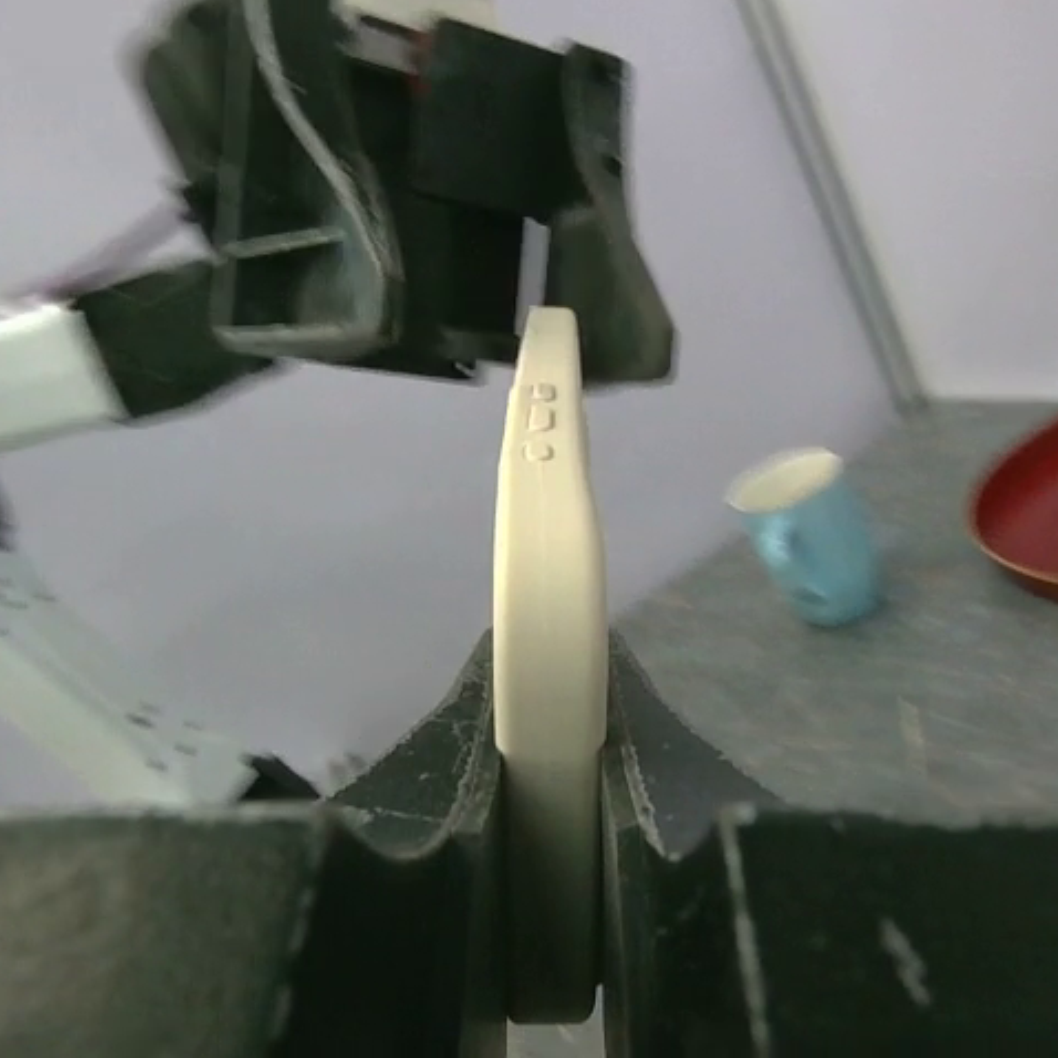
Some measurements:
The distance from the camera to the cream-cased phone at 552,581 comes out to 9.2 cm.
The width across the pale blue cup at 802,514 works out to 8.2 cm.
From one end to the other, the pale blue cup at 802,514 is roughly 13.5 cm.
